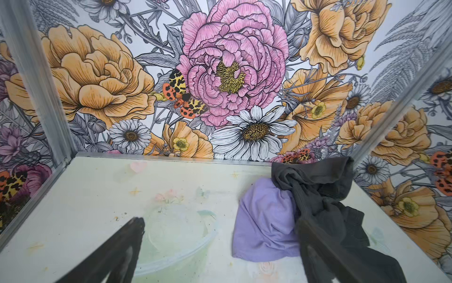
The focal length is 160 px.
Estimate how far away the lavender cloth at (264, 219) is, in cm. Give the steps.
Actual span ≈ 16.2 cm
Edges: (235, 222), (294, 217)
Span in pixels = √((294 - 235)² + (222 - 217)²) = 59 px
Distance = focal length · actual span / span in pixels = 160 · 16.2 / 59 = 43.9 cm
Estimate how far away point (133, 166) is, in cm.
52.0
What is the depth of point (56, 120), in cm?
45.8
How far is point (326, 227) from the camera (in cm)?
38.3
